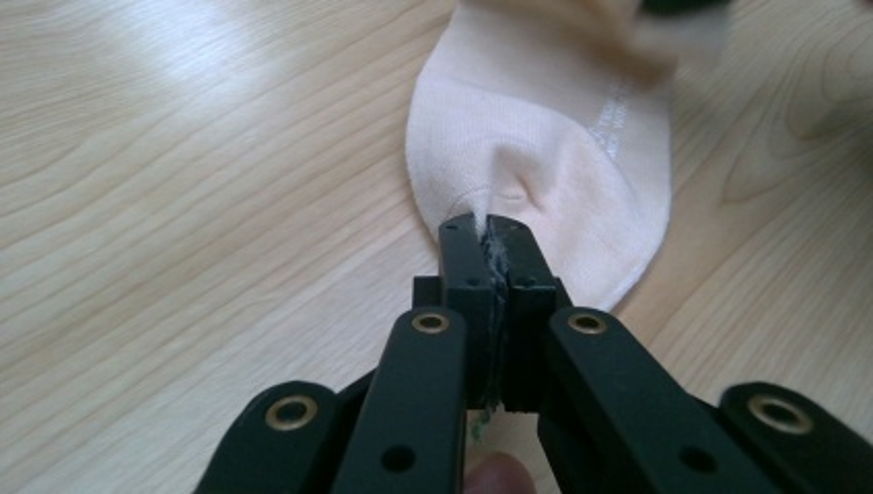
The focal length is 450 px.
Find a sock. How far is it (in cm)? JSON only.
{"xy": [538, 132], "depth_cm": 12.4}
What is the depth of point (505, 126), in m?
0.122
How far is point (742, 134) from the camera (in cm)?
15.3
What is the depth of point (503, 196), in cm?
11.3
